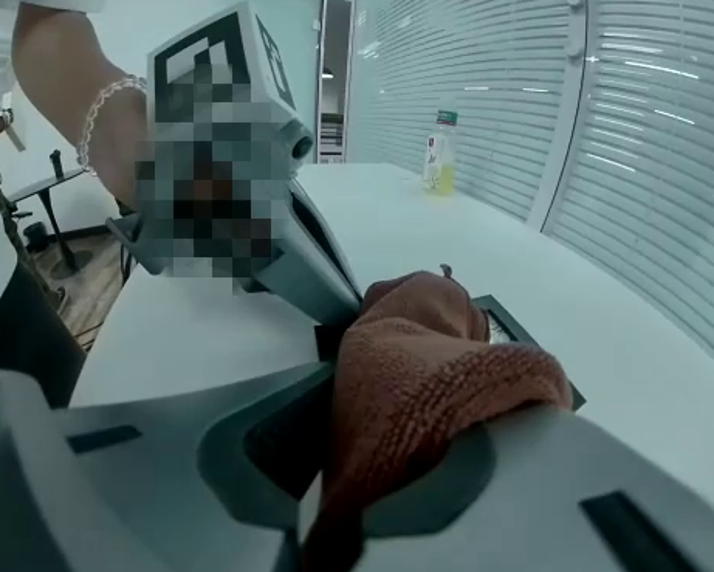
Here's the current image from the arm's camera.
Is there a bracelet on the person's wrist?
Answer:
Yes, the person is wearing a bracelet.
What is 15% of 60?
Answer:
It's 9
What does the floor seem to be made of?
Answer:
Wood or wood-look planks
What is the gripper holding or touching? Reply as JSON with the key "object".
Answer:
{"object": "reddish-brown cloth"}
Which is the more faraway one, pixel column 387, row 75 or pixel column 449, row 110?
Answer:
pixel column 387, row 75
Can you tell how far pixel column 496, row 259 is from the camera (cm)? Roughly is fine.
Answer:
28 centimetres
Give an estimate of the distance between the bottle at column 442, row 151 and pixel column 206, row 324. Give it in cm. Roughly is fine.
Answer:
50 centimetres
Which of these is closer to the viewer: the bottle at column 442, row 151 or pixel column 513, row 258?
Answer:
pixel column 513, row 258
